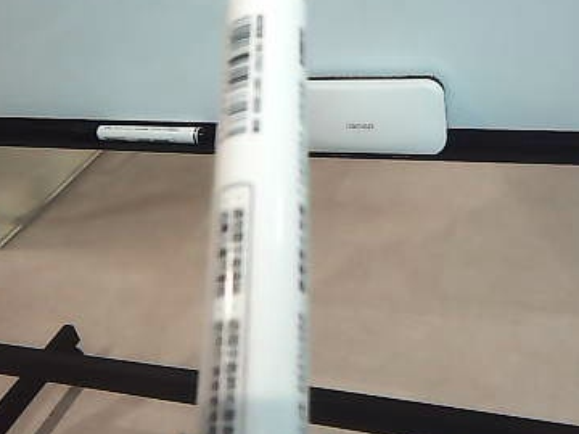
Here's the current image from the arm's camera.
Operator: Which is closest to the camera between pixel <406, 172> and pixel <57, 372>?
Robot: Should be pixel <57, 372>.
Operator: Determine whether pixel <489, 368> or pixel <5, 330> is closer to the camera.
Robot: It's pixel <489, 368>.
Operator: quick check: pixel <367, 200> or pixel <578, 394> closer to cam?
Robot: Pixel <578, 394> sits closer.
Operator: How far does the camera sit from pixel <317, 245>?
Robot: Roughly 1.66 m from the viewpoint.
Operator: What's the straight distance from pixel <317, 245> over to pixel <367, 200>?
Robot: The distance is about 0.19 m.
